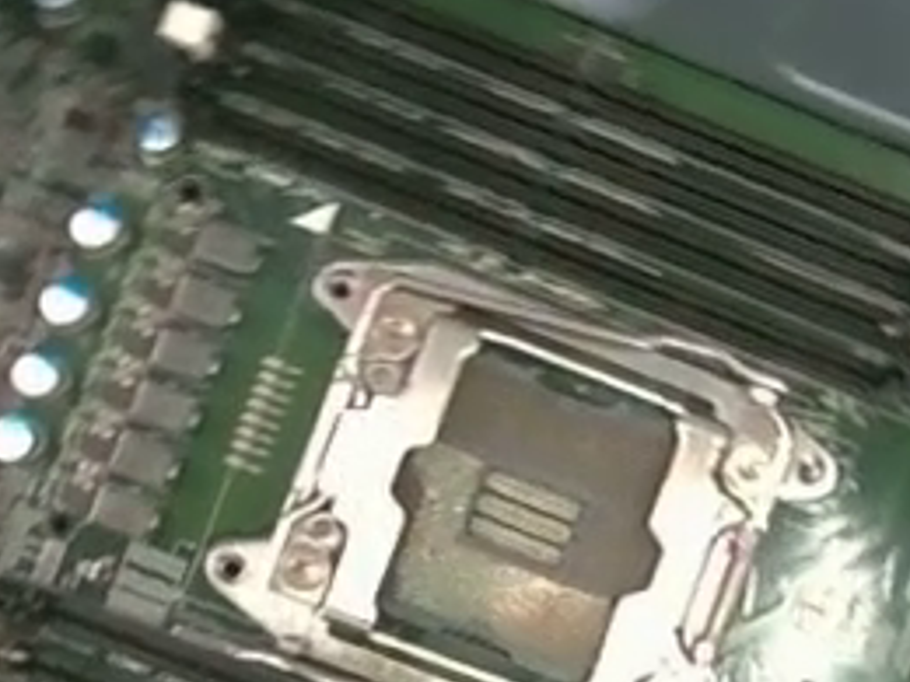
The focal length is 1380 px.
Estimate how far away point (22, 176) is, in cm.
25.7
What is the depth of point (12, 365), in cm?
25.6
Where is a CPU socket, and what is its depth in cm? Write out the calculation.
Position in the image: (533, 498)
Edge pixels: (306, 449), (747, 585)
Size in the image = √((747 - 306)² + (585 - 449)²) = 461 px
Actual size ≈ 8.6 cm
Depth = focal length × actual size / size in the image = 1380 × 8.6 / 461 = 25.7 cm
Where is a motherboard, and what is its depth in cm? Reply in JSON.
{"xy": [369, 491], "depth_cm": 25.0}
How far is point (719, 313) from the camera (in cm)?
25.6
